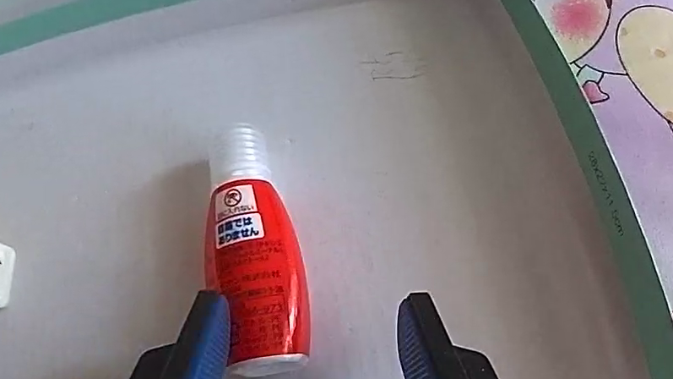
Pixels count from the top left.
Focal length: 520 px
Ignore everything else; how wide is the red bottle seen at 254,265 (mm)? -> 26
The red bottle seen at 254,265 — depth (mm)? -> 135
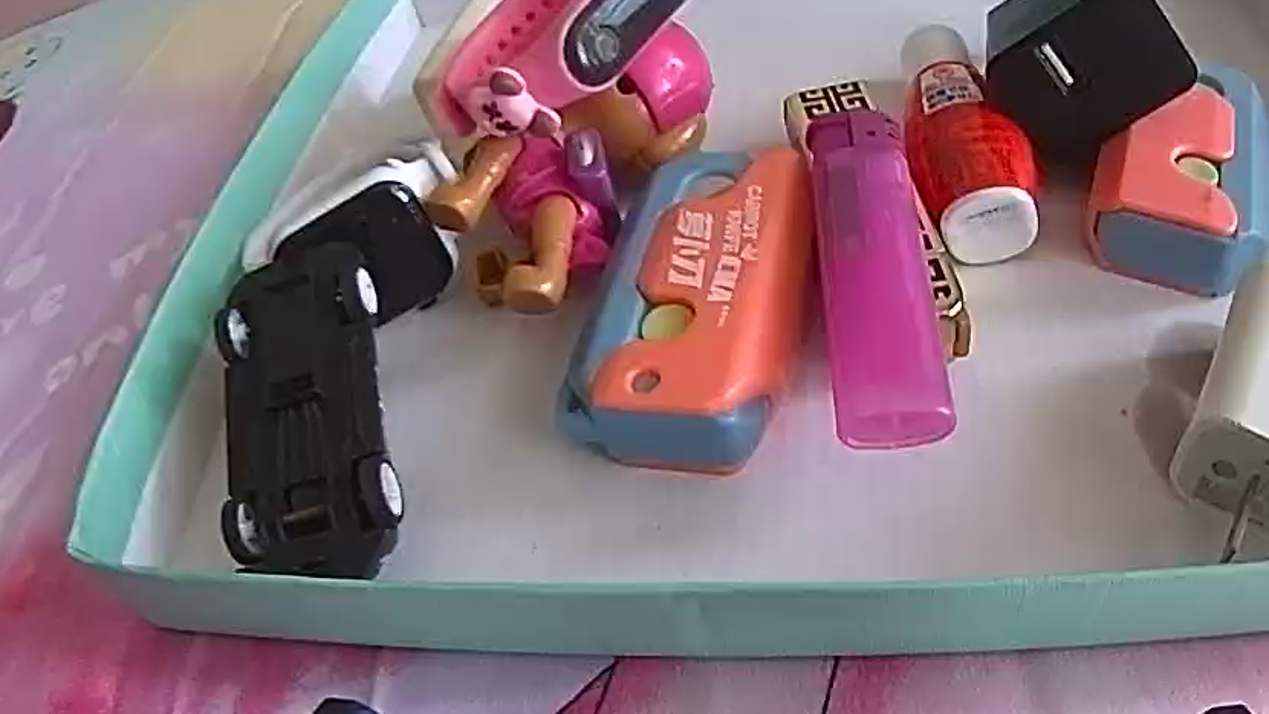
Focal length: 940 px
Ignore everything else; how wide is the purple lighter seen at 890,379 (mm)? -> 18
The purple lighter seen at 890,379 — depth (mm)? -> 153
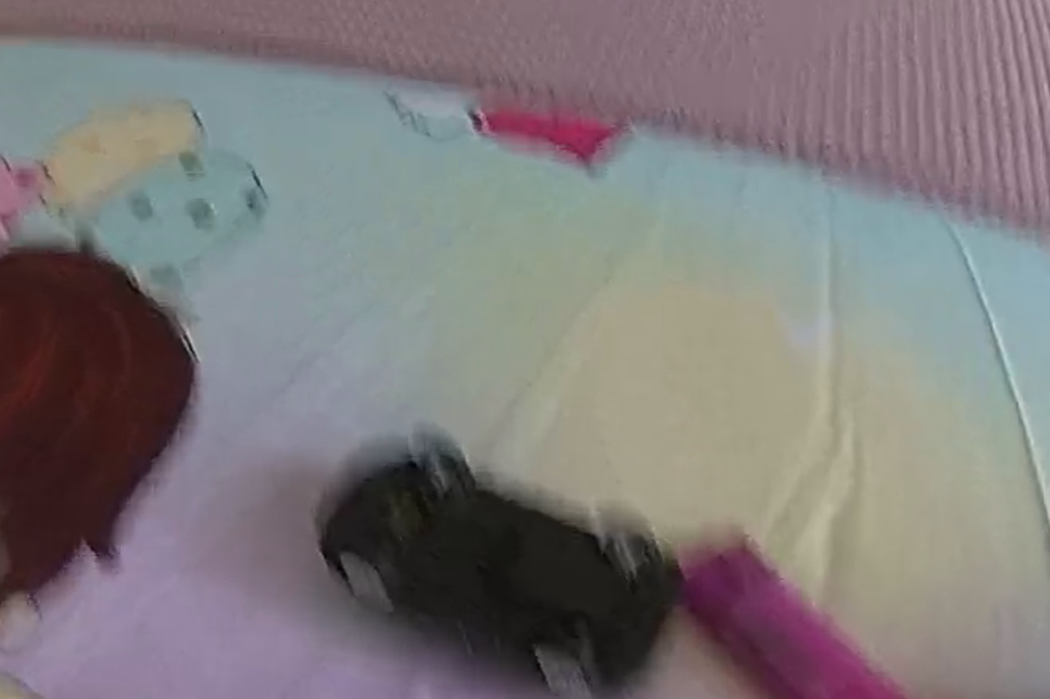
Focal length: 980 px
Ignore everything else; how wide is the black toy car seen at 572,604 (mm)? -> 32
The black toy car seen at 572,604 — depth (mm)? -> 185
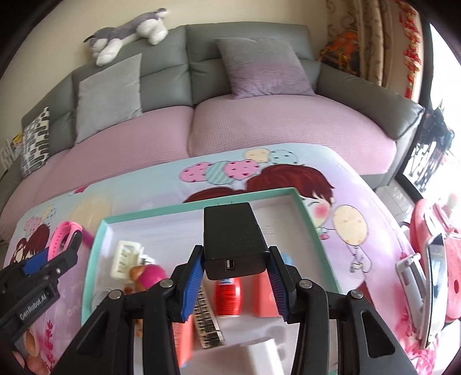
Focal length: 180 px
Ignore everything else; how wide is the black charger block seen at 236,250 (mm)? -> 39
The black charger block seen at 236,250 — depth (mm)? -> 106
